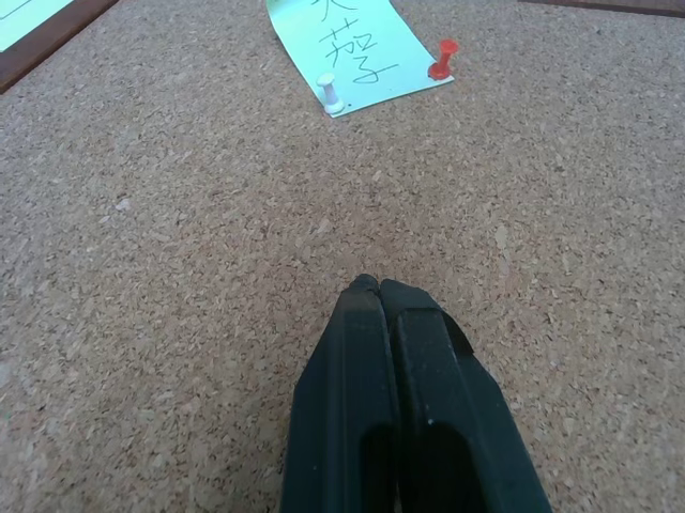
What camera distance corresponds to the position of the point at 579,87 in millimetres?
154

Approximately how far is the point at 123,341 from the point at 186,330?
0.015 m

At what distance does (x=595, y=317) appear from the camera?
0.102 meters

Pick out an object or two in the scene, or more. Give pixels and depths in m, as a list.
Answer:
- white pushpin (332, 92): 0.145 m
- red pushpin (441, 60): 0.162 m
- green note (352, 48): 0.172 m

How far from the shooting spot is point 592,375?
0.309 ft

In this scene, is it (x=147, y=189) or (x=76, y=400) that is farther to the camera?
(x=147, y=189)

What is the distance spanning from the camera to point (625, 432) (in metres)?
0.087

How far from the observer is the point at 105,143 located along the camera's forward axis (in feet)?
0.468

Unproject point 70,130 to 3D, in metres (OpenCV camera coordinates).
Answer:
(-0.097, -0.046, 0.147)

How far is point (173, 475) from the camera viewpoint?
8.5 centimetres

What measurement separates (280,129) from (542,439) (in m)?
0.118

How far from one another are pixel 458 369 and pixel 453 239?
57 mm

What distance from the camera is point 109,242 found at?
0.119 metres

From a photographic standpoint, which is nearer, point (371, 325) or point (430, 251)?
point (371, 325)

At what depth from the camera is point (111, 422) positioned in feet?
0.299

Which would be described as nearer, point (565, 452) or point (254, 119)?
point (565, 452)

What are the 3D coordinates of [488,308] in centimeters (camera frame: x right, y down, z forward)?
(3.6, 1.2, 10.4)

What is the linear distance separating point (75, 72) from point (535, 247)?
0.184 metres
